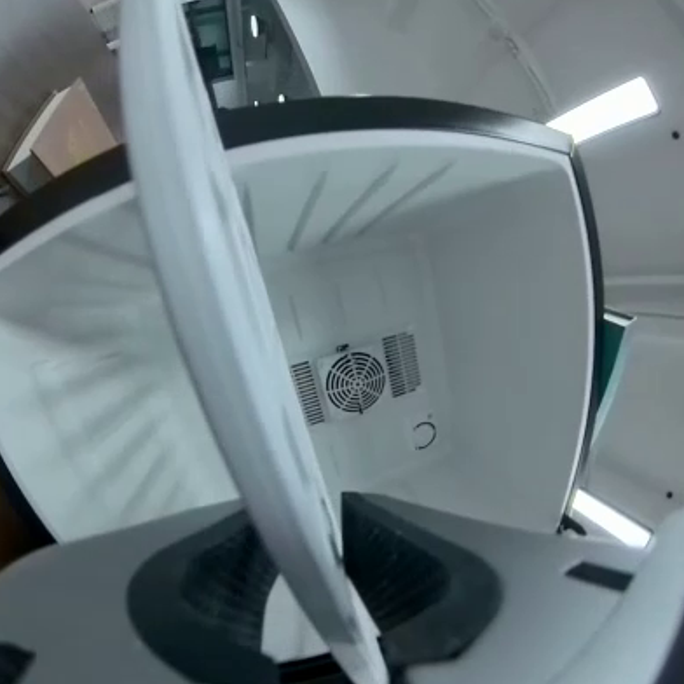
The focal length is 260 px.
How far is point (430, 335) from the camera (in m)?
0.34
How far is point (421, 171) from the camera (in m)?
0.13
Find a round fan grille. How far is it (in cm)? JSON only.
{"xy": [355, 383], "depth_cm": 32.9}
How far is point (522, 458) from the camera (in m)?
0.24
